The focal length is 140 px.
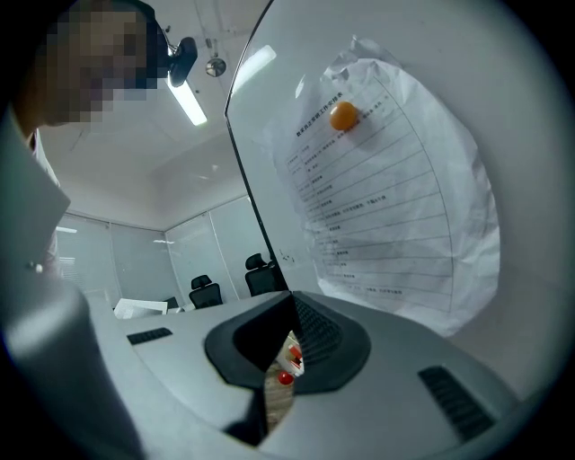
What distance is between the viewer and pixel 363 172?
116mm

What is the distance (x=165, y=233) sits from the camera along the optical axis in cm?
224.7

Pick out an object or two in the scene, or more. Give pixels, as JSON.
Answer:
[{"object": "whiteboard", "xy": [504, 116]}]

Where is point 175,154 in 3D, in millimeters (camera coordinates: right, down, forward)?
(-2457, -1560, 2182)

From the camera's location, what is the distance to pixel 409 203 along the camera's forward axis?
3.53 inches

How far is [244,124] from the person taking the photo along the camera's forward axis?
28.9cm

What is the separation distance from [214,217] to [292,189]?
2581 mm

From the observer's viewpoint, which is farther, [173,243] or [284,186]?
[173,243]

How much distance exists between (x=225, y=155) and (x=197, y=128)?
0.785 meters

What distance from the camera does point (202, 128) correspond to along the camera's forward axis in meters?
2.010

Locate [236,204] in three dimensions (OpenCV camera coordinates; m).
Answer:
(-0.996, -0.418, 2.402)

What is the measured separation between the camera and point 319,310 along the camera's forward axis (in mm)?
78

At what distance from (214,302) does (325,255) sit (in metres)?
2.401

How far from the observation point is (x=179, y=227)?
2.286 m

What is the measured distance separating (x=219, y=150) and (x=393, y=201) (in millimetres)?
3278

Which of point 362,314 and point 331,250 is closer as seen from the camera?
point 362,314

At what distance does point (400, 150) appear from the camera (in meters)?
0.082

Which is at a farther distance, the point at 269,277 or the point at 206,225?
the point at 206,225
